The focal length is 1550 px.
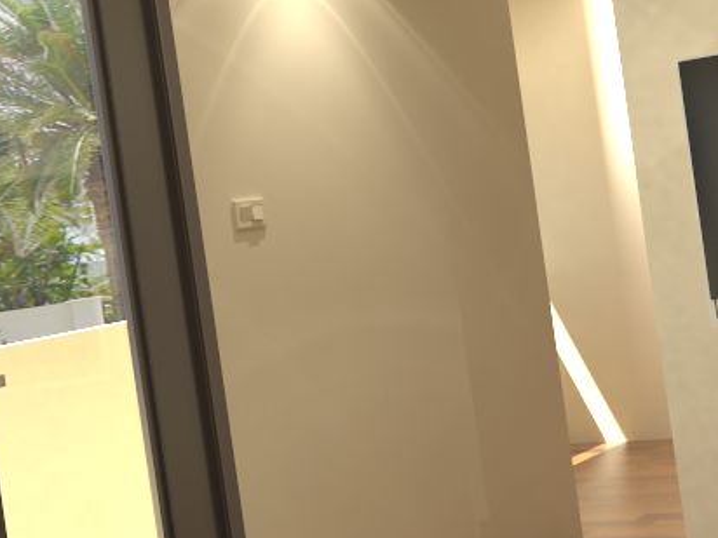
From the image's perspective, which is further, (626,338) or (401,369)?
(626,338)

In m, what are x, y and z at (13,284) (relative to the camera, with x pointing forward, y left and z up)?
(3.86, 0.82, -0.04)

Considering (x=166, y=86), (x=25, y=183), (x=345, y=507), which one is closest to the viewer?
(x=25, y=183)

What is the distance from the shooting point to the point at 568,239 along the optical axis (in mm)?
8305

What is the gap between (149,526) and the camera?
414 centimetres

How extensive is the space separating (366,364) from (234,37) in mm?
1090

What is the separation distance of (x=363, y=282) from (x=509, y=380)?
885 mm

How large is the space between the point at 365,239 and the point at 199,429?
93 cm

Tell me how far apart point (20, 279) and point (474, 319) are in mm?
1909

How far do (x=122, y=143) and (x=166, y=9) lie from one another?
41 cm

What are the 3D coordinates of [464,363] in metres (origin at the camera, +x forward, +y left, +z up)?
(5.27, -0.36, -0.32)

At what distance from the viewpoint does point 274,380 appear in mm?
4491

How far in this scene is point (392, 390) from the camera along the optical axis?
494 cm

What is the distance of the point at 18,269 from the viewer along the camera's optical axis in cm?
388

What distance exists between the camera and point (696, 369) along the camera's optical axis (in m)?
4.41

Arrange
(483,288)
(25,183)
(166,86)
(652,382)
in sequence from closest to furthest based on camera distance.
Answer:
(25,183)
(166,86)
(483,288)
(652,382)

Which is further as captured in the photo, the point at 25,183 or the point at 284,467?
the point at 284,467

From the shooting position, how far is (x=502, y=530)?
5.36 meters

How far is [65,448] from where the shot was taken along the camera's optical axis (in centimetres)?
394

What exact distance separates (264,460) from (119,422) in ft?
1.65

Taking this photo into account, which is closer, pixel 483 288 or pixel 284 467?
pixel 284 467

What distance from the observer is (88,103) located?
4104mm

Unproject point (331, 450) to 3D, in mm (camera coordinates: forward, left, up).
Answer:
(4667, 76, -538)
